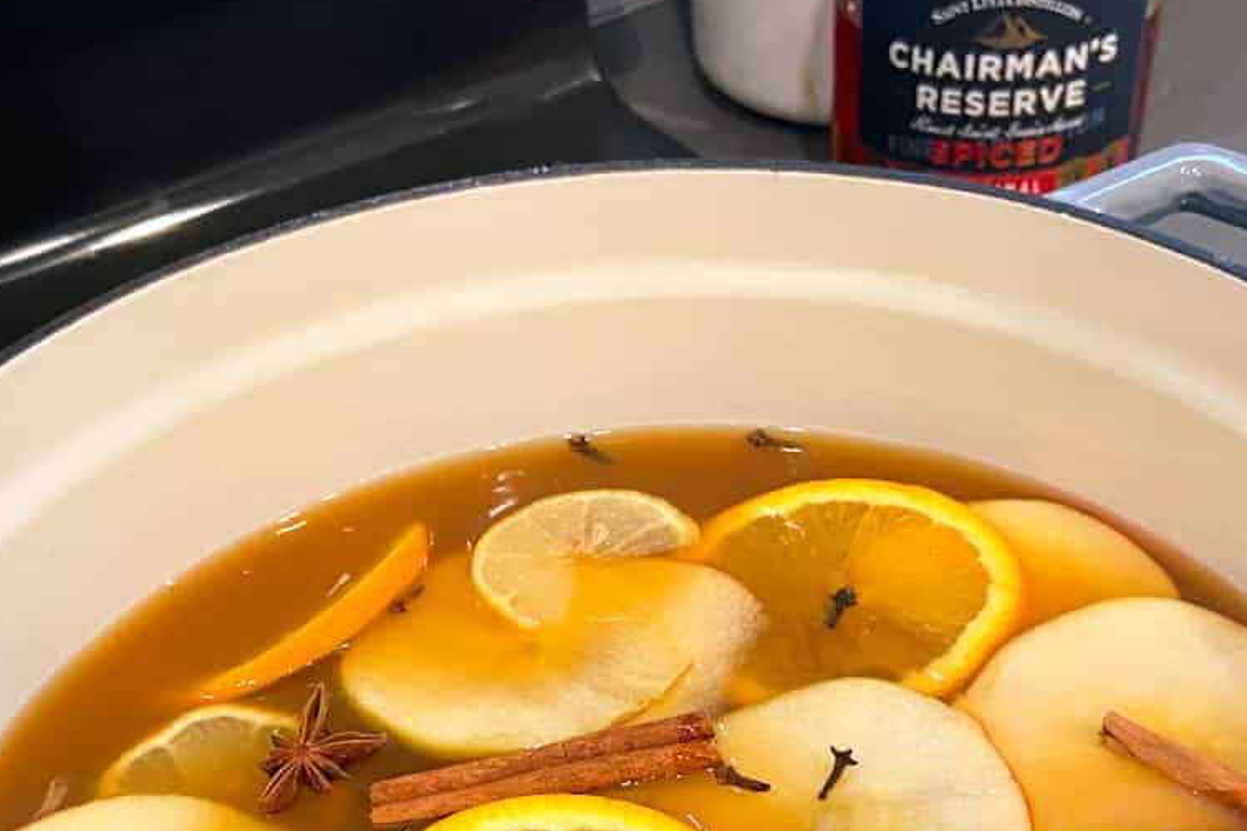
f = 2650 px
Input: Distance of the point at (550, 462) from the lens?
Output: 59.6 centimeters
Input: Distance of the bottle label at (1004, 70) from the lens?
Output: 60.6 centimeters
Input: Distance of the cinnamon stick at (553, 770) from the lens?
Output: 51.3 centimeters
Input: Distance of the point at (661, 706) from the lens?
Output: 53.1 centimeters
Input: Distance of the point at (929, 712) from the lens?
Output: 51.8 centimeters
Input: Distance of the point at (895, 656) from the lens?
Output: 53.8 centimeters
